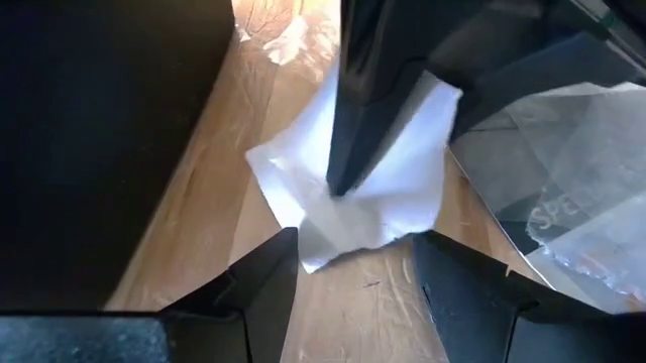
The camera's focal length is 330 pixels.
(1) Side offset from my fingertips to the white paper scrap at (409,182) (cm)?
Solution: 2 cm to the right
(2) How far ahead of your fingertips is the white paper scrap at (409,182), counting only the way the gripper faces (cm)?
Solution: about 1 cm
